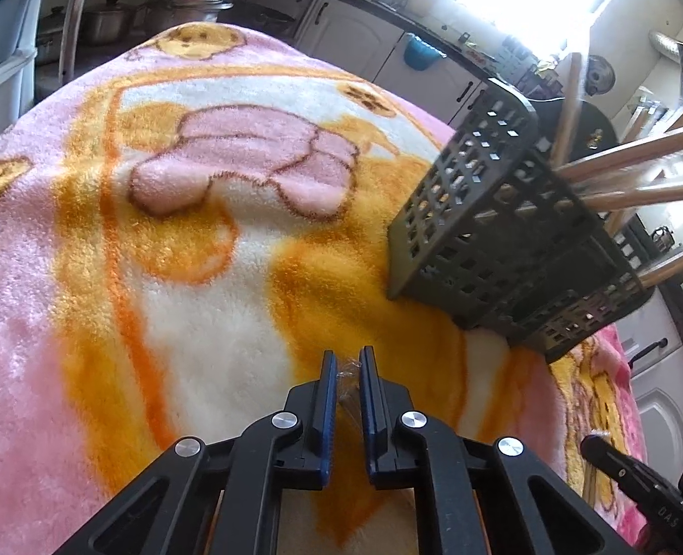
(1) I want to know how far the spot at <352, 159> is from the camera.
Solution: It's roughly 0.245 m from the lens.
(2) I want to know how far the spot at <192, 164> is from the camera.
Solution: It's roughly 0.154 m from the lens.
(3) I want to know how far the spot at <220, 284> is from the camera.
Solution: It's roughly 0.128 m from the lens.
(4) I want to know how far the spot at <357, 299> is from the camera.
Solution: It's roughly 0.158 m from the lens.
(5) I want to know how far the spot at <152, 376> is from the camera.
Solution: It's roughly 0.093 m from the lens.
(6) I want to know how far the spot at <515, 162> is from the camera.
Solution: It's roughly 0.104 m from the lens.
